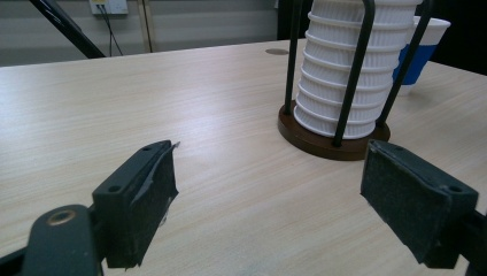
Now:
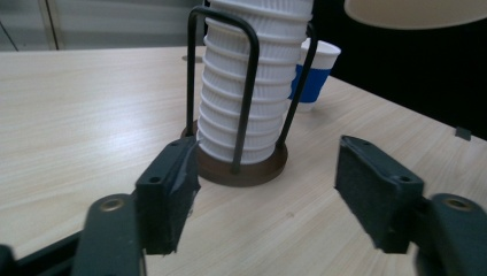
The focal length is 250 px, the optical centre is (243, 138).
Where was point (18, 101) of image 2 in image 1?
[143, 89]
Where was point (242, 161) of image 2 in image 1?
[345, 135]
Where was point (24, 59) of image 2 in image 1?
[141, 59]
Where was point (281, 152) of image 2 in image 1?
[383, 130]
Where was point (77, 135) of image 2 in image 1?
[189, 113]
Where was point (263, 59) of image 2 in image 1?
[376, 24]
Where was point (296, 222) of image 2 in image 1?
hidden
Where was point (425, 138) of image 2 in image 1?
out of view
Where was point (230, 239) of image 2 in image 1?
[338, 205]
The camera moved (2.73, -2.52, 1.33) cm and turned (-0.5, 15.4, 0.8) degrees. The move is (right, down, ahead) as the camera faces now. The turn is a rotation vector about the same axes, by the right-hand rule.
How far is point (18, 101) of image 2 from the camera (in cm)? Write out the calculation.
In image 1: (143, 89)
Lens distortion: small
With the camera's turn undone = (143, 89) rotated by (0.5, -15.4, -0.8) degrees = (52, 81)
Parallax in x = 52 - 18 = 34 px
Pixels from centre = 52 - 243 = -191 px
Depth = (focal length * move right - pixels from centre * move ahead) / parallax = (250 * 2.73 - (-191) * 1.33) / 34 = (682.5 - (-254.03)) / 34 = 936.53 / 34 = 27.5 cm
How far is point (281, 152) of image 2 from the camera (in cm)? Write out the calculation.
In image 1: (383, 130)
Lens distortion: small
With the camera's turn undone = (383, 130) rotated by (0.5, -15.4, -0.8) degrees = (305, 127)
Parallax in y = 127 - 152 = -25 px
Pixels from centre = 127 - 138 = -11 px
Depth = (focal length * move down - pixels from centre * move ahead) / parallax = (250 * (-2.52) - (-11) * 1.33) / (-25) = (-630 - (-14.63)) / (-25) = -615.37 / (-25) = 24.6 cm
